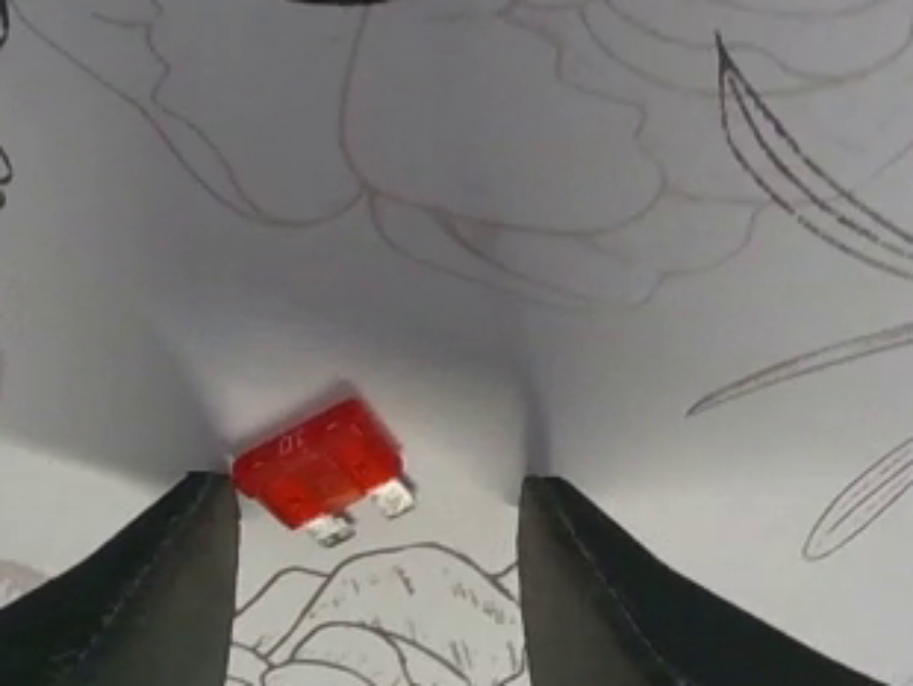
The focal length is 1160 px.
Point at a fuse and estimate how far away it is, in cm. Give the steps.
Location: (337, 457)
Opposite edges: (270, 508), (396, 444)
Span in the image = sqrt((396 - 270)^2 + (508 - 444)^2) = 141 px
Real span ≈ 1.9 cm
Distance = focal length * real span / span in the image = 1160 * 1.9 / 141 = 15.6 cm
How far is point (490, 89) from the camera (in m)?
0.123
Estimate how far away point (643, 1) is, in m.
0.118
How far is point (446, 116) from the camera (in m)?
0.124
